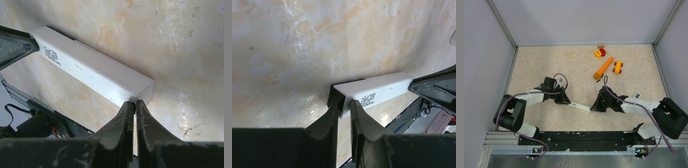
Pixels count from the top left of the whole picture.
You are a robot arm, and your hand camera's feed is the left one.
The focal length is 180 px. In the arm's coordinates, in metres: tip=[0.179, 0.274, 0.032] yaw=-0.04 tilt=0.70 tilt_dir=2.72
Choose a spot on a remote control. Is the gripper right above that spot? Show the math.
Remote control: at (100, 72)
Spot straight below the gripper: (147, 92)
Gap right in the picture ≈ -0.034 m
Gap up in the picture ≈ 0.018 m
Picture right, in the arm's axes = (cos(yaw), sin(yaw)) = (cos(-0.04), sin(-0.04)) = (0.999, -0.040)
Picture up, in the arm's axes = (-sin(yaw), cos(yaw)) = (0.040, 0.999)
Move = gap right × picture right + gap up × picture up = -0.034 × (0.999, -0.040) + 0.018 × (0.040, 0.999) = (-0.033, 0.019) m
New position = tip + move = (0.179, 0.274) + (-0.033, 0.019) = (0.146, 0.293) m
Length of the move = √((-0.033)² + 0.019²) = 0.038 m
Lined up (within 0.02 m)? 0.038 ≥ 0.02, so no
